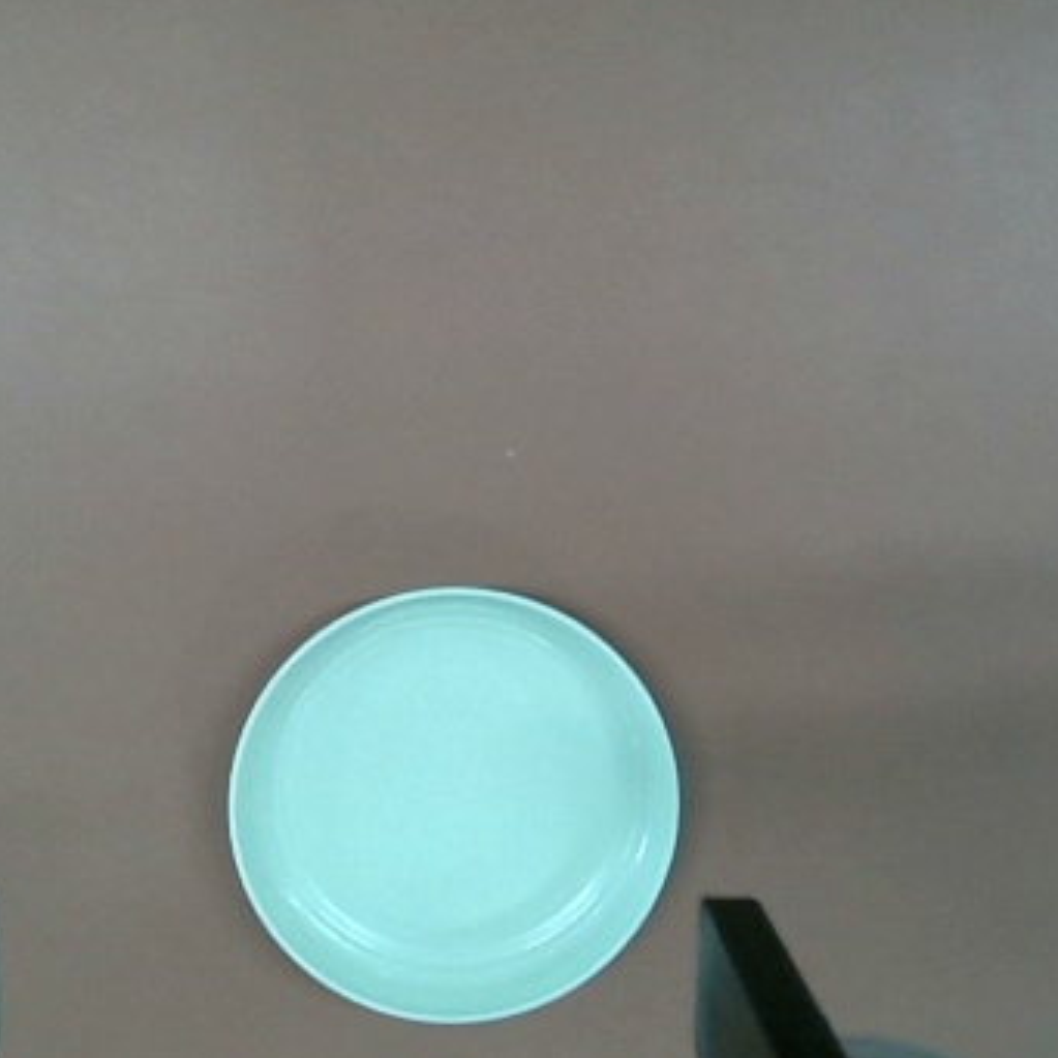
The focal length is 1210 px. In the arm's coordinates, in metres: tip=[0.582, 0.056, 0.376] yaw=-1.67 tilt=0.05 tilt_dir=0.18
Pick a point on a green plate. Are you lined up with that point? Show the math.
Green plate: pixel (451, 789)
Going straight down, the gripper lands at: (415, 562)
Offset right in the image ≈ 0.014 m
Offset up in the image ≈ -0.104 m
Image right, in the arm's axes = (cos(yaw), sin(yaw)) = (cos(-1.67), sin(-1.67)) = (-0.099, -0.995)
Image up, in the arm's axes = (-sin(yaw), cos(yaw)) = (0.995, -0.099)
Move = offset right · image right + offset up · image up = 0.014 · (-0.099, -0.995) + (-0.104) · (0.995, -0.099) = (-0.105, -0.004) m
Target = tip + move = (0.582, 0.056) + (-0.105, -0.004) = (0.477, 0.052) m
Distance to move = √((-0.105)² + (-0.004)²) = 0.105 m
Lined up (within 0.02 m)? 0.105 ≥ 0.02, so no
